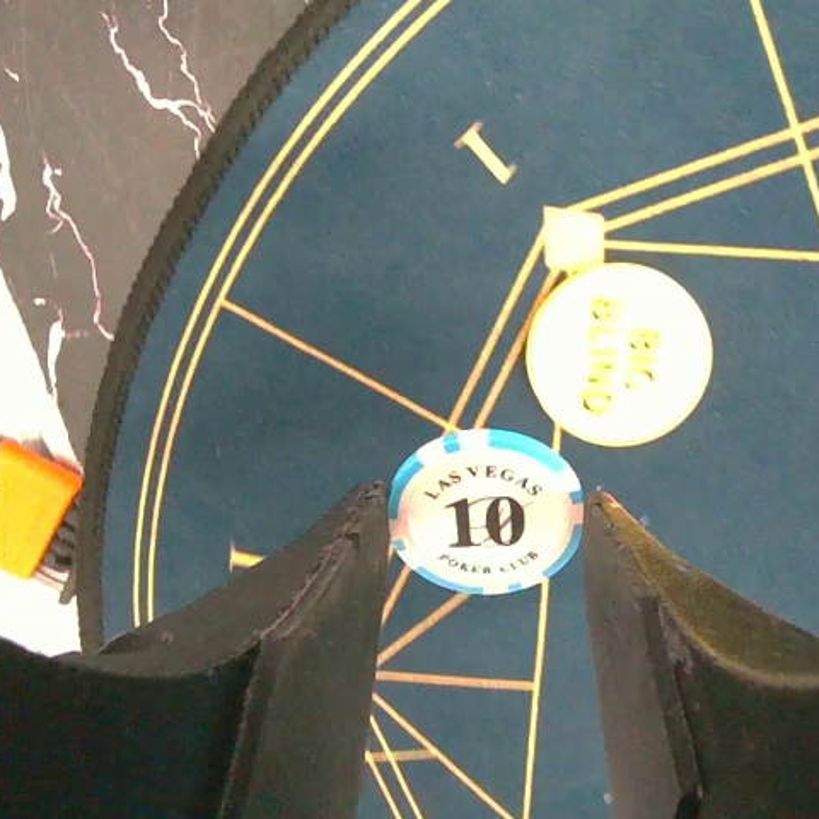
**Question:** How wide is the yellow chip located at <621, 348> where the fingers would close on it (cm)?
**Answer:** 5.0 centimeters

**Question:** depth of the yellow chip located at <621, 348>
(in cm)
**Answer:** 20.4 centimeters

